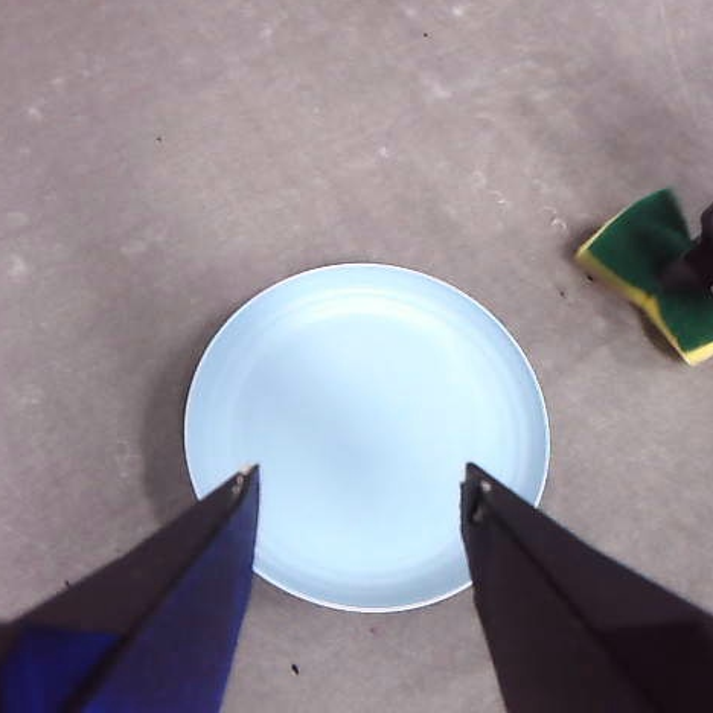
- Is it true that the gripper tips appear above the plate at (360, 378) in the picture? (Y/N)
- N
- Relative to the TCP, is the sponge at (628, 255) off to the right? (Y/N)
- Y
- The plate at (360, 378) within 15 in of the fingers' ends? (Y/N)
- Y
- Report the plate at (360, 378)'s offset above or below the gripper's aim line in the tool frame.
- down 3.6 in
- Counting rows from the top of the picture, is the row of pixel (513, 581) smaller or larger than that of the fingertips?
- larger
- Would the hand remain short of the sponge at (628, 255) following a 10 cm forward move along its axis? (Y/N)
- Y
